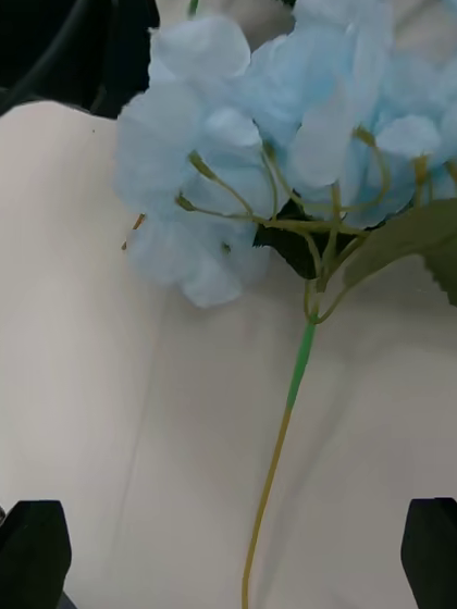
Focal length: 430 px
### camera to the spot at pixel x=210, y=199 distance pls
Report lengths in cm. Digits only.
16.4

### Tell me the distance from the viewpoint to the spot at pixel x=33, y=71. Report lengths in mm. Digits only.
184

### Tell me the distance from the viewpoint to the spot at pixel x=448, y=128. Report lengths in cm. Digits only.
13.2

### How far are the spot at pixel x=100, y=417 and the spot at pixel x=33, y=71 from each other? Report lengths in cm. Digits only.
23.7

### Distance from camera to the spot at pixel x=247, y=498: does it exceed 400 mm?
No

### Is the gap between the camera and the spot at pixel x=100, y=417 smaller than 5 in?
No

